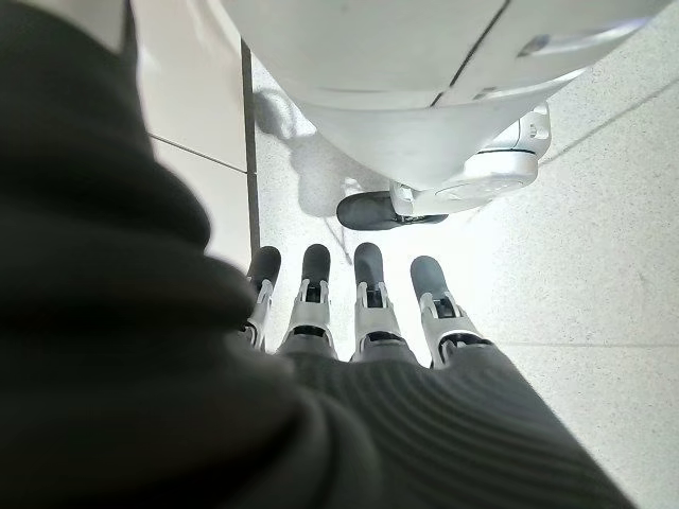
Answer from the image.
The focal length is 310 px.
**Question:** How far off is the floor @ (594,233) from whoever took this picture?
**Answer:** I'd say 19.5 in.

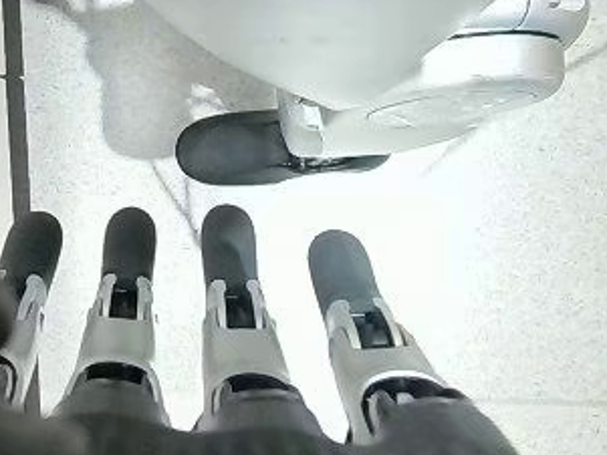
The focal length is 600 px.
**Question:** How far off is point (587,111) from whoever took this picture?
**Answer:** I'd say 23.5 in.

